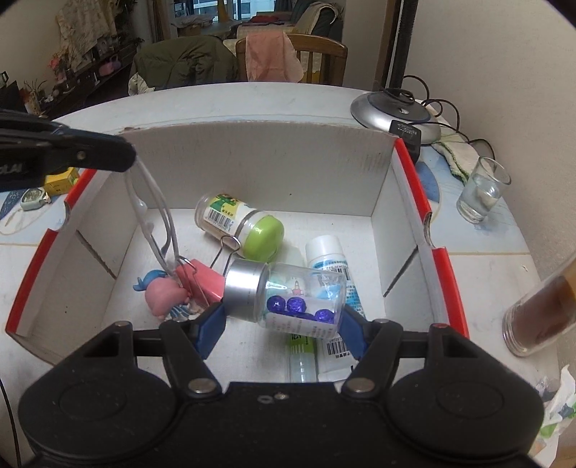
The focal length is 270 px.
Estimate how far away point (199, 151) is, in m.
0.24
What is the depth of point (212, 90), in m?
0.51
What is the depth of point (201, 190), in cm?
27.5
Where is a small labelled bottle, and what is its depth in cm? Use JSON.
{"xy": [220, 215], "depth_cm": 23.8}
